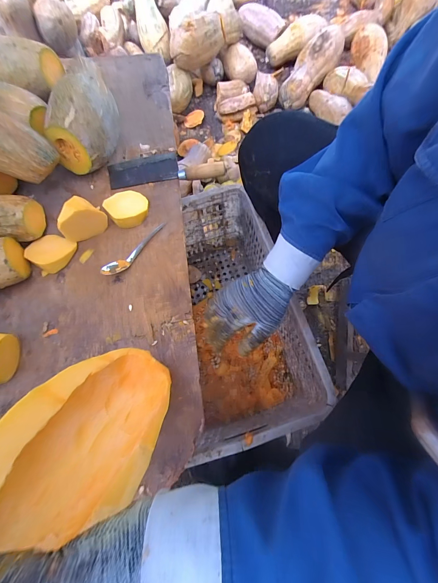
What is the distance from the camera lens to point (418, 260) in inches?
8.69

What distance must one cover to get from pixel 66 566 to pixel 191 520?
0.241 ft

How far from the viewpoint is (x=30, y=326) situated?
0.481m

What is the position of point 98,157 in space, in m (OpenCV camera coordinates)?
(-0.246, -0.274, 0.546)

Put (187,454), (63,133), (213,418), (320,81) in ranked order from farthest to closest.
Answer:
(320,81) → (213,418) → (63,133) → (187,454)

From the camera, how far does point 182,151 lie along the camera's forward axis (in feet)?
3.341

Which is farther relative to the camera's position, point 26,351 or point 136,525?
point 26,351

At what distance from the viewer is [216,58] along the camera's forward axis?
1.040 meters

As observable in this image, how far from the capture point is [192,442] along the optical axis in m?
0.389

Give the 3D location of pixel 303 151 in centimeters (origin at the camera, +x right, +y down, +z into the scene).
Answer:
(12.3, -20.5, 39.2)

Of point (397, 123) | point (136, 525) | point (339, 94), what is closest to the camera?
point (136, 525)

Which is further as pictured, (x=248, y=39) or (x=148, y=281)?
(x=248, y=39)

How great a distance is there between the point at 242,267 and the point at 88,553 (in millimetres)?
721

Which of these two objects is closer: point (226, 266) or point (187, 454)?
point (187, 454)

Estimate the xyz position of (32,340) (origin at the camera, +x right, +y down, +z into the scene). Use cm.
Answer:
(-32.7, 8.6, 47.0)

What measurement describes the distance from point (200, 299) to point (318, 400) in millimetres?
424

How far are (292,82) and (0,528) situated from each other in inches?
49.87

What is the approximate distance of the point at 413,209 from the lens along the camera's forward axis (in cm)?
22.6

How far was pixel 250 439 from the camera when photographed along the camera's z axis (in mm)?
448

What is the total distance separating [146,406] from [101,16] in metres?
1.691

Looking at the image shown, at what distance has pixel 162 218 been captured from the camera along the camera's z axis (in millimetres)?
541

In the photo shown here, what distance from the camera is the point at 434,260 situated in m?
0.206

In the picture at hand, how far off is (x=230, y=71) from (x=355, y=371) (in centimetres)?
115.6
